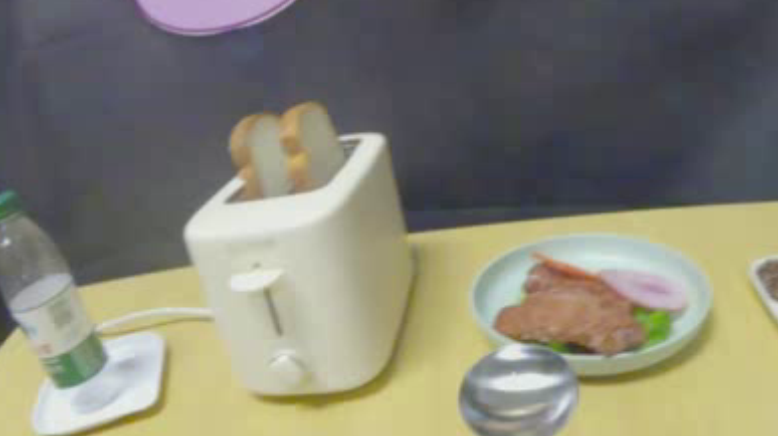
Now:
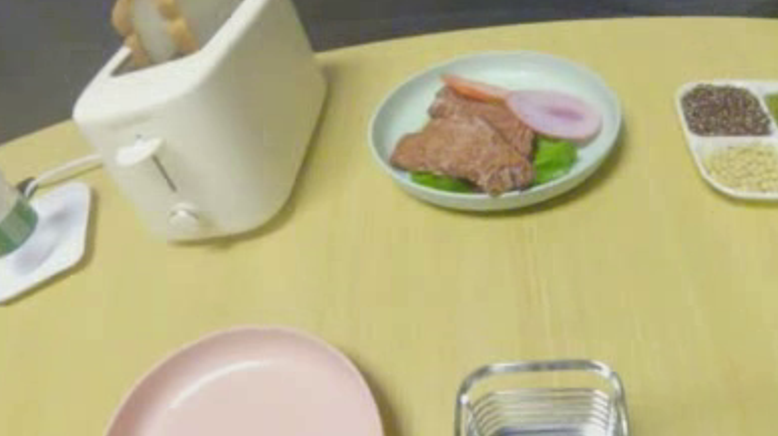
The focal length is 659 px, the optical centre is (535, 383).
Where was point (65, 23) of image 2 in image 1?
[149, 167]
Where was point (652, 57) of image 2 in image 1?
[719, 238]
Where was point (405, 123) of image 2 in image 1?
[501, 297]
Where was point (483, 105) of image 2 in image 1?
[578, 280]
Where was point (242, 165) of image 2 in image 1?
[351, 317]
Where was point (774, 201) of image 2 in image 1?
out of view
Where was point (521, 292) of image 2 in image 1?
out of view
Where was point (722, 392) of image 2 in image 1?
out of view
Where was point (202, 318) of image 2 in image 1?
out of view
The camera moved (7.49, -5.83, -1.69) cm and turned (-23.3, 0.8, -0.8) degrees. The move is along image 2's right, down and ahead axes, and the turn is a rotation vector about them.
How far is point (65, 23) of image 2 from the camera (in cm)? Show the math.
Same point in image 1: (149, 167)
Lens distortion: too large to triangulate
Depth ≈ 54.5 cm
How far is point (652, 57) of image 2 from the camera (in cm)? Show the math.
Same point in image 1: (719, 238)
Lens distortion: too large to triangulate
Depth ≈ 57.4 cm
